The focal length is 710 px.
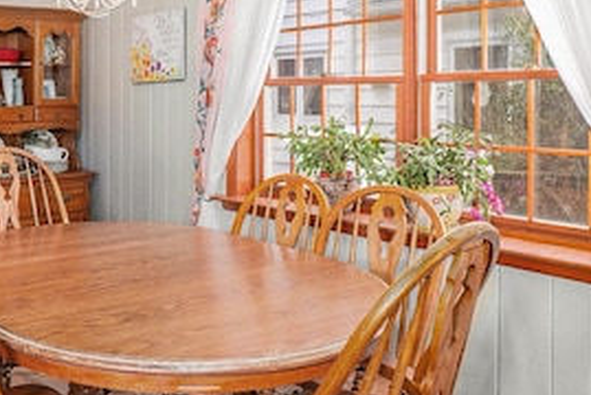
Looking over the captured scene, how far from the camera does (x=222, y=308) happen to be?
1.87m

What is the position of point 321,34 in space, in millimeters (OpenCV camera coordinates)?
(118, -778, 3398)

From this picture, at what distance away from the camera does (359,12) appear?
127 inches

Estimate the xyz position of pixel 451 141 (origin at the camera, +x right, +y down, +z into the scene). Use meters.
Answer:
(0.58, -0.23, 2.93)

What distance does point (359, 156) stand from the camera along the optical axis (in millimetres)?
2950

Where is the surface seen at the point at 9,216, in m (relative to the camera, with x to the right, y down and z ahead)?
(-1.23, 0.09, 2.93)

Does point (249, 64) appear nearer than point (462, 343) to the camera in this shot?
No

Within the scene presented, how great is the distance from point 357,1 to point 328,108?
514mm

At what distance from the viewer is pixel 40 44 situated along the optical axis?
4282mm

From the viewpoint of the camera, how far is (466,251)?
147cm

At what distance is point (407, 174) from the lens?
2.74 m

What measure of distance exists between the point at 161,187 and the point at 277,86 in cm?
96

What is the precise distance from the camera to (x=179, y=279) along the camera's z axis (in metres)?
2.11

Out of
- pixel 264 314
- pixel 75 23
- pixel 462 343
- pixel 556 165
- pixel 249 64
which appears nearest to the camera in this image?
pixel 462 343

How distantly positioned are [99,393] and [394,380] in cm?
116

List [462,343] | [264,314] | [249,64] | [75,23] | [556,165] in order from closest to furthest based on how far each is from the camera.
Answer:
[462,343]
[264,314]
[556,165]
[249,64]
[75,23]

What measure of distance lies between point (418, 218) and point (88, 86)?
277cm

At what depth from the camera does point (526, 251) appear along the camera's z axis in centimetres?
263

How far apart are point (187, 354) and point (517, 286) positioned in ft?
4.87

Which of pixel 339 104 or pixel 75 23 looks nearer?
pixel 339 104

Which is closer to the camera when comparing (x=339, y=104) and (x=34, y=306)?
(x=34, y=306)

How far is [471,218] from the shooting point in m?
2.81

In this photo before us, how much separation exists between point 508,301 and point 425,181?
48cm
